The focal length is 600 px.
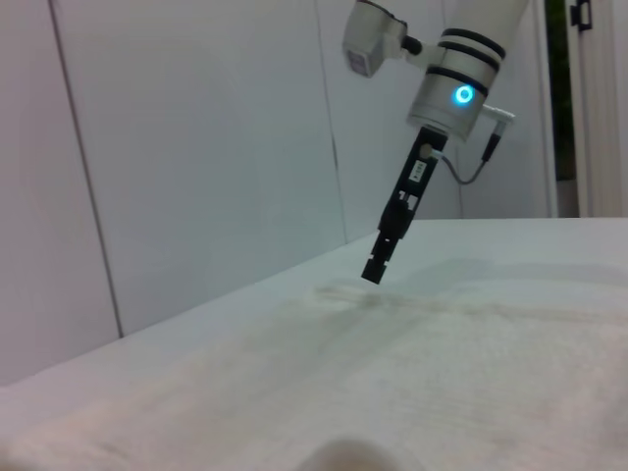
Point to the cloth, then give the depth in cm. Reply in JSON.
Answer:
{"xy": [392, 373], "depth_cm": 48.2}

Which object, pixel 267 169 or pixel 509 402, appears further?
pixel 267 169

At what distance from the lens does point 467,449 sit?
1.188 ft

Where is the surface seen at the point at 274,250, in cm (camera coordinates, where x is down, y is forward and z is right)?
(1.9, 83.6, -4.6)

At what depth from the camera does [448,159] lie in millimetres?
1223

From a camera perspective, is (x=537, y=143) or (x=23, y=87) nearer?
(x=23, y=87)

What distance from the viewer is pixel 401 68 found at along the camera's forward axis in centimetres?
106.8

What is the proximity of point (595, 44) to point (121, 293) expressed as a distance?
2.35m

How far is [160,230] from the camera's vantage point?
2.259 feet

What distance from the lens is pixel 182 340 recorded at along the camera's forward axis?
64.7cm

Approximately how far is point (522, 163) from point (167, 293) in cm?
114.3

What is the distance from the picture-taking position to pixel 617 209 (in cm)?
250.1

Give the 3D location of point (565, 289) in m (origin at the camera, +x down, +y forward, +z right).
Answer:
(0.053, 0.614, 0.263)

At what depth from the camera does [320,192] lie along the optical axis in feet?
2.98

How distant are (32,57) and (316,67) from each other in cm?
42.7

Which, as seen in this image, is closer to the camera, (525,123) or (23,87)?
(23,87)

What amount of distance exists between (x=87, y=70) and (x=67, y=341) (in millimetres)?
277

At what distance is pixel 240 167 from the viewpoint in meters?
0.78
